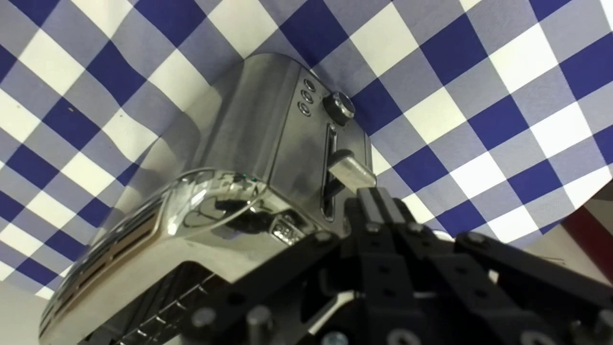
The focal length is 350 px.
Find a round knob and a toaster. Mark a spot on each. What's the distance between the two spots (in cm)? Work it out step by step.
Round knob: pixel (339, 107), depth ~ 26.4 cm
Toaster: pixel (250, 176), depth ~ 17.0 cm
Offset across the image ~ 7.3 cm
Depth offset = 26.4 - 17.0 = 9.4 cm
Straight-line distance = sqrt(offset across the image**2 + depth offset**2) = sqrt(7.3**2 + 9.4**2) = 11.9 cm
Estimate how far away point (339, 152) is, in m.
0.23
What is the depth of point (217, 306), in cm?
8.7
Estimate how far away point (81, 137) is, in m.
0.35
